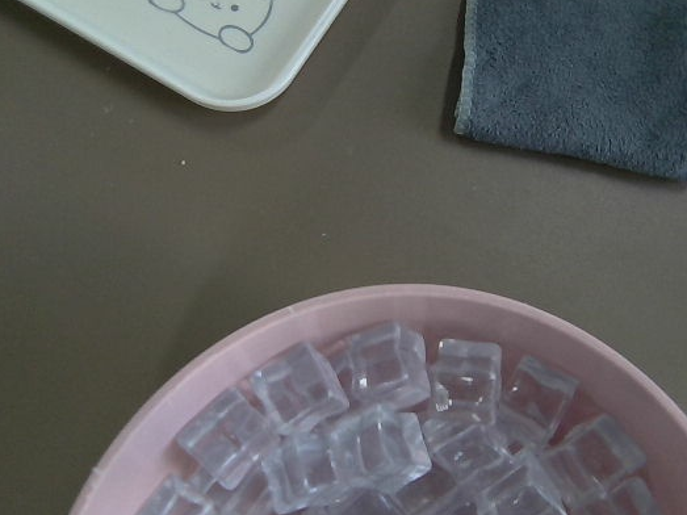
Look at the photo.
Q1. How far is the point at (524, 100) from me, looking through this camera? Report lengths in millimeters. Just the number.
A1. 288

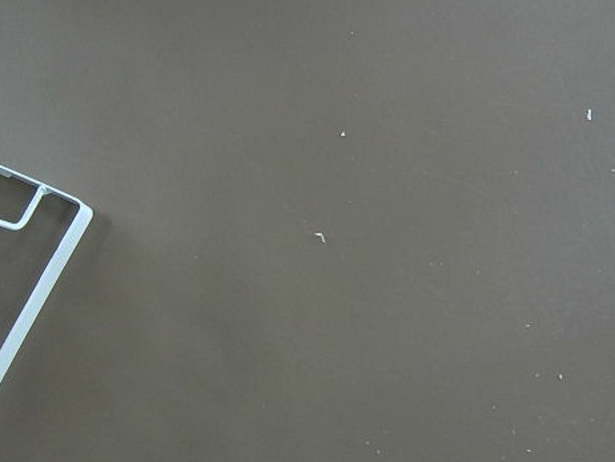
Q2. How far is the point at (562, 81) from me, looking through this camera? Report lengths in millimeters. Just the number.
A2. 366

